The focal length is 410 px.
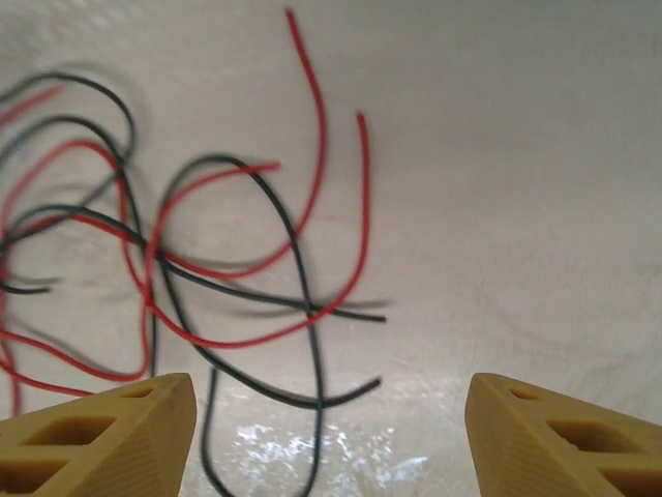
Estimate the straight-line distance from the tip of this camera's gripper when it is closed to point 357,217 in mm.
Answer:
113

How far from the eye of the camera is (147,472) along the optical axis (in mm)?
73

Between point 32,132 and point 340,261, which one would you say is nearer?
point 340,261

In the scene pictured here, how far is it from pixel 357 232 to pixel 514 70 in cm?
9.9

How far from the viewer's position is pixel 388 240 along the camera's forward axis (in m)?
0.19

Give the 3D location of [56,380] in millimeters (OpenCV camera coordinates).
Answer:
(-159, 78, 236)

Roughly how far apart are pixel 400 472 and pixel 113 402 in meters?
0.17

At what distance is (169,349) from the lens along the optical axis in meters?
0.22

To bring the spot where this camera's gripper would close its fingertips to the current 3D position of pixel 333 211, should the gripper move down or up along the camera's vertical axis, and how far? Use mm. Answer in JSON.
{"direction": "up", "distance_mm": 50}

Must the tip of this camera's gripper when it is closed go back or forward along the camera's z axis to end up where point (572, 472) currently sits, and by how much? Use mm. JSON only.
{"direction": "back", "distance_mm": 38}

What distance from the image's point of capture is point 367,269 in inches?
7.77

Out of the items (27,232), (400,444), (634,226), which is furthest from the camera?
(27,232)

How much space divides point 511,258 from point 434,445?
9.9 centimetres

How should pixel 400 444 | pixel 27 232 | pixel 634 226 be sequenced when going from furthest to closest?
pixel 27 232 > pixel 400 444 > pixel 634 226

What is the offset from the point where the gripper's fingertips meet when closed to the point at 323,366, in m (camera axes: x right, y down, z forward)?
(-0.003, 0.027, 0.112)

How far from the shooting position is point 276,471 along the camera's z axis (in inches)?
8.54

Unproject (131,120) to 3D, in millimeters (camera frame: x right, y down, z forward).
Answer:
(-101, -64, 208)

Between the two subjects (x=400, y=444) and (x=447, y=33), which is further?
(x=400, y=444)

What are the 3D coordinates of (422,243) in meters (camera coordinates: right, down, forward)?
(0.044, -0.001, 0.192)

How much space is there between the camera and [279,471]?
0.22 metres

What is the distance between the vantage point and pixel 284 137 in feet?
0.65

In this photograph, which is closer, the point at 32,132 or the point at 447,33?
the point at 447,33

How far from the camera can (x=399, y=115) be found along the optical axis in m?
0.19

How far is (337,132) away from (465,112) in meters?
0.06

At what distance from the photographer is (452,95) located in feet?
0.60

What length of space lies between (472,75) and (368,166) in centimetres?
6.0

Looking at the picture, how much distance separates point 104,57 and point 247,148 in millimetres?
91
